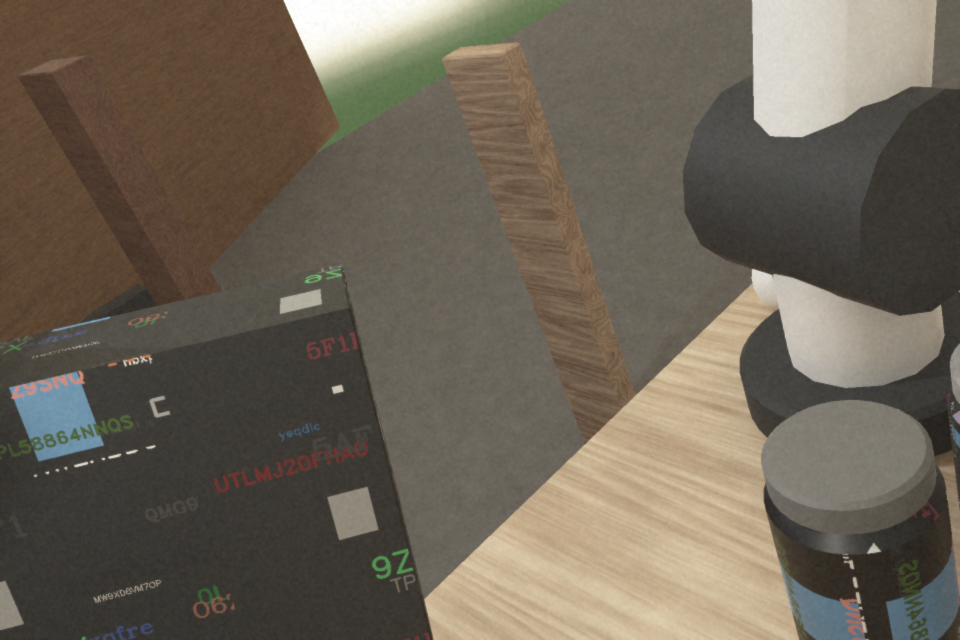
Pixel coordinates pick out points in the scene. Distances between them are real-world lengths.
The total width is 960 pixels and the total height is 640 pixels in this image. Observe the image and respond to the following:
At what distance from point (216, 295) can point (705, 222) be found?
0.28m

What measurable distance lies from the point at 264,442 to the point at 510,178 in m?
1.44

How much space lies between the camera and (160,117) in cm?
386.0

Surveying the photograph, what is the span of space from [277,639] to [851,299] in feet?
1.04

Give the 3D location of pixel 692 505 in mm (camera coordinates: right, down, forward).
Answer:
(119, 104, 513)

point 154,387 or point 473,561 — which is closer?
point 154,387

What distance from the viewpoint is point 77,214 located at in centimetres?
336.4

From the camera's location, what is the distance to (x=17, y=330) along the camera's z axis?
10.010 ft

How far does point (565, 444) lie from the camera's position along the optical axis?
2.13 meters

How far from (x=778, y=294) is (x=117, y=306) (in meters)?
3.18

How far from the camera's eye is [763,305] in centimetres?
65.2

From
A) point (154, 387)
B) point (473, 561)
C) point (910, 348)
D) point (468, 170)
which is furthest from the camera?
point (468, 170)

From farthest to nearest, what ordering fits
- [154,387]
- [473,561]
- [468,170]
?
[468,170], [473,561], [154,387]

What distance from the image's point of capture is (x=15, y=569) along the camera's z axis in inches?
11.70

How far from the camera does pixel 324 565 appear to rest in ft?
1.05

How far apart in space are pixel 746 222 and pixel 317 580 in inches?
11.08

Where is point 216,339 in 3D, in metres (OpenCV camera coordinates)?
(-0.083, 0.006, 0.286)

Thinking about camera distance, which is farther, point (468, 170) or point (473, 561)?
point (468, 170)

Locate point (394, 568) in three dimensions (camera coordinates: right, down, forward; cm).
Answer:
(-3.0, 8.8, 32.4)

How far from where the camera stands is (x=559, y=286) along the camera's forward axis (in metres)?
1.79

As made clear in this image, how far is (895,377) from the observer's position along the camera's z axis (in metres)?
0.49

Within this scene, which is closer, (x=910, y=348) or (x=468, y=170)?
(x=910, y=348)

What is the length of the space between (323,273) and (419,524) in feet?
5.92
